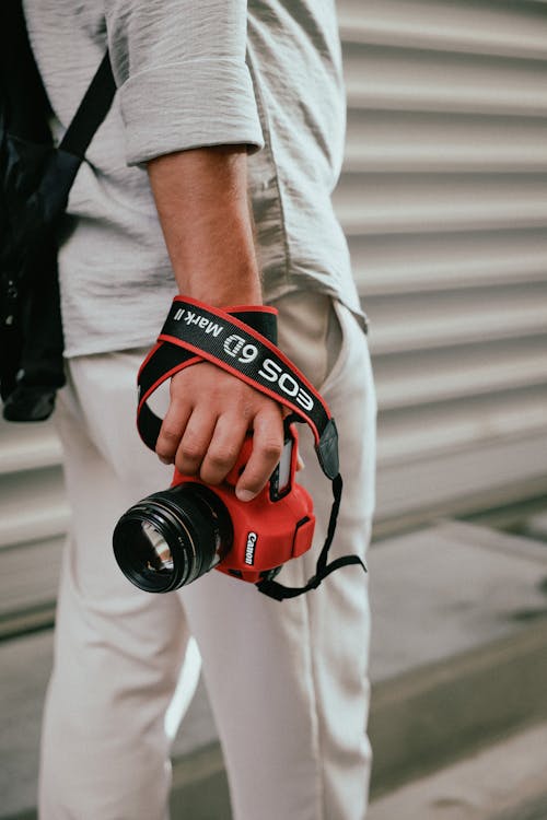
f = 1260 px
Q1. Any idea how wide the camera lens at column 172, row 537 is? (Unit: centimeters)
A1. About 6.9 centimeters, judging by the image.

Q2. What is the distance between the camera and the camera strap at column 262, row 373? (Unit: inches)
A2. About 35.7 inches from the camera.

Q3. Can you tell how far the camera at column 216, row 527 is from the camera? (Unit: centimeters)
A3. The depth is 93.3 centimeters.

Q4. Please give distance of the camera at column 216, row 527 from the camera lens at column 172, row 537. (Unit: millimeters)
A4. Somewhere around 41 millimeters.

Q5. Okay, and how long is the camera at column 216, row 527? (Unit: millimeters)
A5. Estimated 151 millimeters.

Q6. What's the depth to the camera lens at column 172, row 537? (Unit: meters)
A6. 0.905 meters or so.

